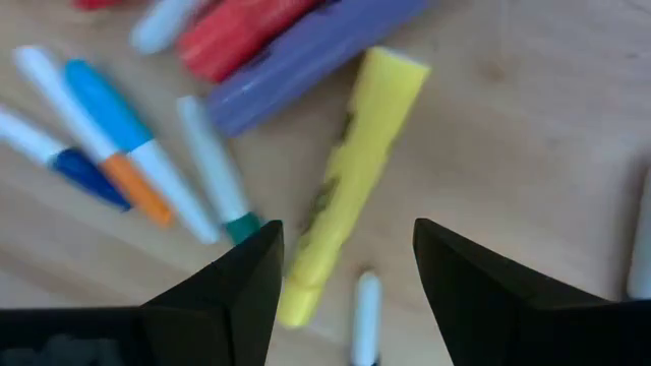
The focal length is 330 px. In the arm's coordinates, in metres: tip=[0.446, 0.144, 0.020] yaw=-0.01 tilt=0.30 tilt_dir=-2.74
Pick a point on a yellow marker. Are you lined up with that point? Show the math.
Yellow marker: pixel (341, 183)
Going straight down, the gripper lands at: (360, 222)
Error right in the picture ≈ -0.007 m
Error up in the picture ≈ 0.016 m
Picture right, in the arm's axes = (cos(yaw), sin(yaw)) = (cos(-0.01), sin(-0.01)) = (1.000, -0.010)
Picture up, in the arm's axes = (-sin(yaw), cos(yaw)) = (0.010, 1.000)
Move = error right * picture right + error up * picture up = -0.007 * (1.000, -0.010) + 0.016 * (0.010, 1.000) = (-0.007, 0.016) m
Target = tip + move = (0.446, 0.144) + (-0.007, 0.016) = (0.439, 0.160) m
Distance to move = sqrt((-0.007)^2 + 0.016^2) = 0.017 m
Lined up (within 0.02 m)? 0.017 < 0.02, so yes
